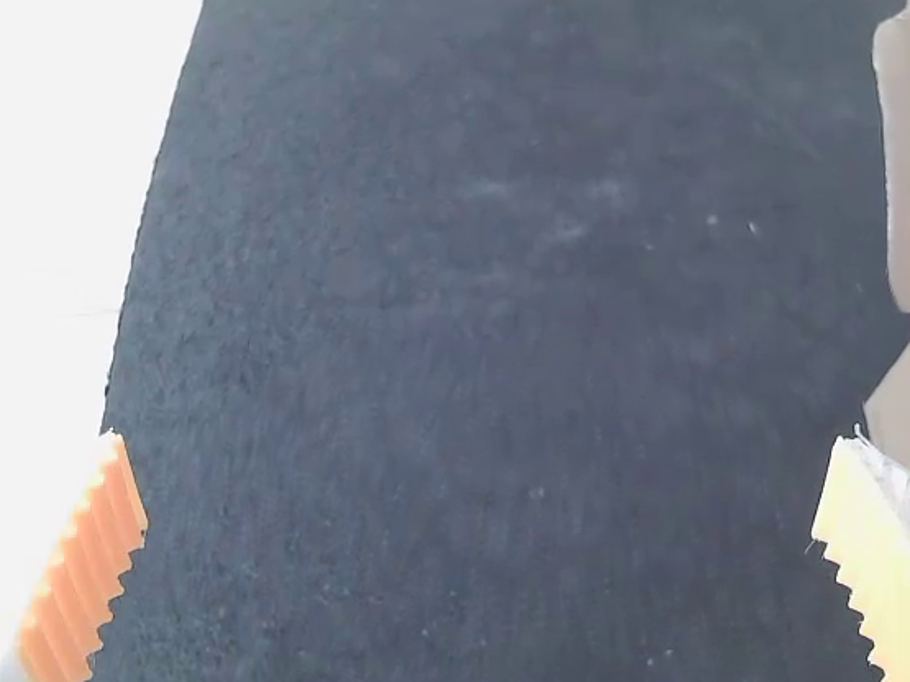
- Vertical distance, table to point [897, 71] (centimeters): 18.2
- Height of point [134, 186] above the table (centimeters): 0.0
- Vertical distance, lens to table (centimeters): 35.3
